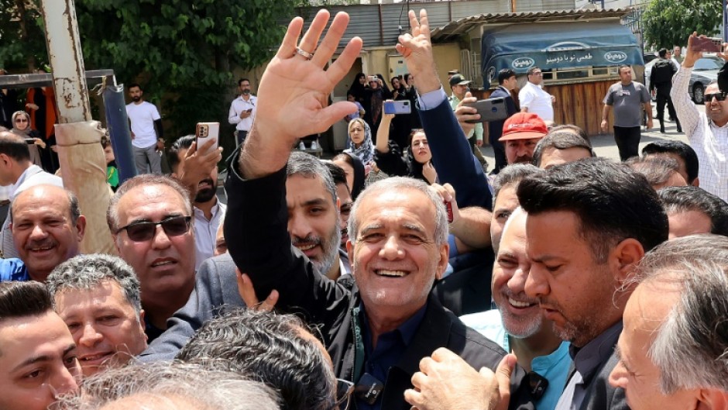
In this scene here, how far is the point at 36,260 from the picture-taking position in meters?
3.38

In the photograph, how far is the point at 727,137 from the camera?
18.3 ft

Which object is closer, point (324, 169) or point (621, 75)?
point (324, 169)

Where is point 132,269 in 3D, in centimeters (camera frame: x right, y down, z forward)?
(-83, 23, 269)

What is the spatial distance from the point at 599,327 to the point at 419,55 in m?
1.89

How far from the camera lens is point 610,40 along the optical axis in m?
18.4

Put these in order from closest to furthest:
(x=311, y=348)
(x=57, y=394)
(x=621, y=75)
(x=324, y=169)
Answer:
(x=311, y=348)
(x=57, y=394)
(x=324, y=169)
(x=621, y=75)

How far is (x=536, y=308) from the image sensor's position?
241 centimetres

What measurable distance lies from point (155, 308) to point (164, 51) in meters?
11.7

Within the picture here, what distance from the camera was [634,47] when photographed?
60.3 feet

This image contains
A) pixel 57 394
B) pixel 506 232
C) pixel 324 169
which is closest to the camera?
pixel 57 394

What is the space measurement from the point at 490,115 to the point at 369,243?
2393mm

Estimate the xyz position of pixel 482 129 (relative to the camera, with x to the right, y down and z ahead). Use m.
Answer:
(1.82, -1.16, 11.60)

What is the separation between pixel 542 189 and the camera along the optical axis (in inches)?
80.7

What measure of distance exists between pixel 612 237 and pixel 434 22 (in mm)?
19570

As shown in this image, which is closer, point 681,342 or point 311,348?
point 681,342

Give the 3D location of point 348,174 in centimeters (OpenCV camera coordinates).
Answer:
(-11, -21, 531)

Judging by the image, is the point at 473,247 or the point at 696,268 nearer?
the point at 696,268

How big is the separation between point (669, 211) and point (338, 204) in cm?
136

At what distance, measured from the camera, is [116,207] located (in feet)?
10.3

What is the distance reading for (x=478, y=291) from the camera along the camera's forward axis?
3.18 metres

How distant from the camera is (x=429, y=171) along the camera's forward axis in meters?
6.55

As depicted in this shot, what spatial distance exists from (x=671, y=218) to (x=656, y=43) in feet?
99.1
